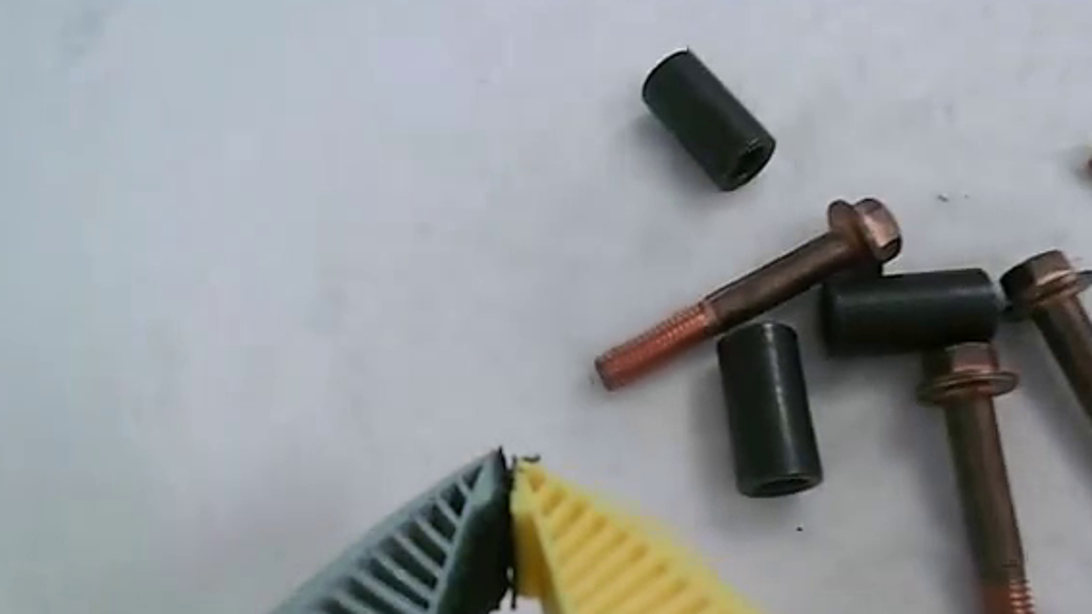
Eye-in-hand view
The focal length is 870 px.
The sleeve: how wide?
1.7 cm
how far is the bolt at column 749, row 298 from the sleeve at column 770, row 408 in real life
3.0 cm
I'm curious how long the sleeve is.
3.8 cm
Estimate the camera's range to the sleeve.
18.2 cm
